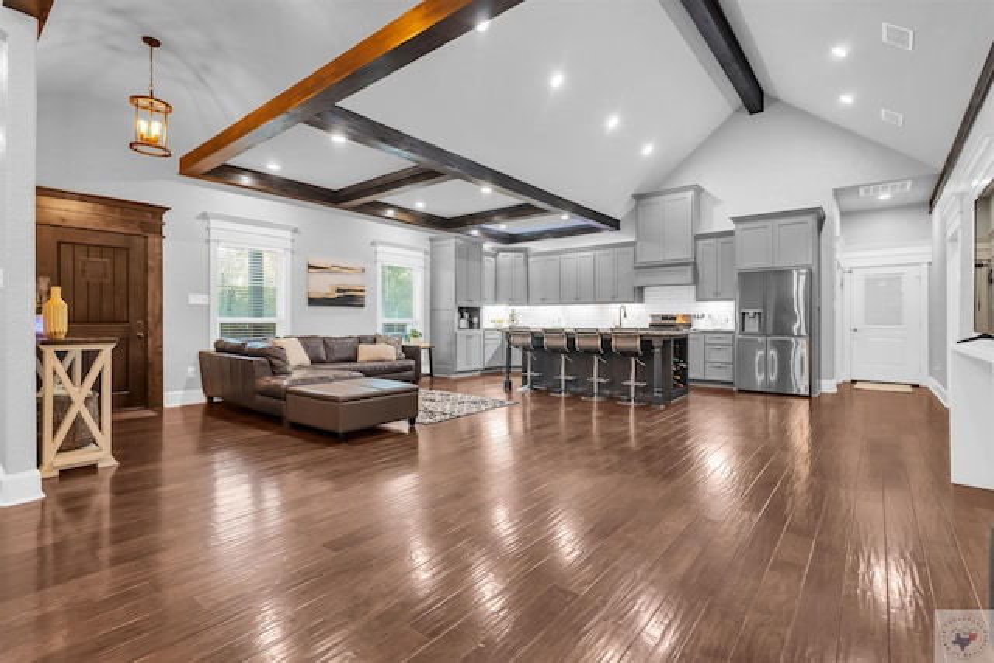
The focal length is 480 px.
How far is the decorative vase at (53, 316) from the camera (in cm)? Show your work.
Opposite edges: (55, 286), (55, 340)
Real size ~ 36.6 cm
Size in the image = 340 - 286 = 54 px
Depth = focal length * real size / size in the image = 480 * 36.6 / 54 = 325.3 cm
